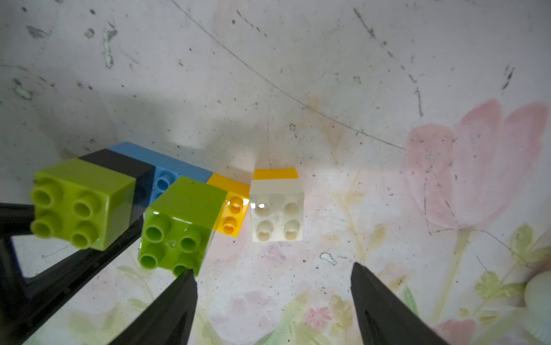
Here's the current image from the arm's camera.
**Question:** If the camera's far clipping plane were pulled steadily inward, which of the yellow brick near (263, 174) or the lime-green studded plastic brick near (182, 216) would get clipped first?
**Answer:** the yellow brick

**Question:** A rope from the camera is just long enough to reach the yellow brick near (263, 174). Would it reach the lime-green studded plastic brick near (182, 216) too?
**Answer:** yes

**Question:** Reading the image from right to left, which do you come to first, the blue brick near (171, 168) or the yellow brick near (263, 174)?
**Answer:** the yellow brick

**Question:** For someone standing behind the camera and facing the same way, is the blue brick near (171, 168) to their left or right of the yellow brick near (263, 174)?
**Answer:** left

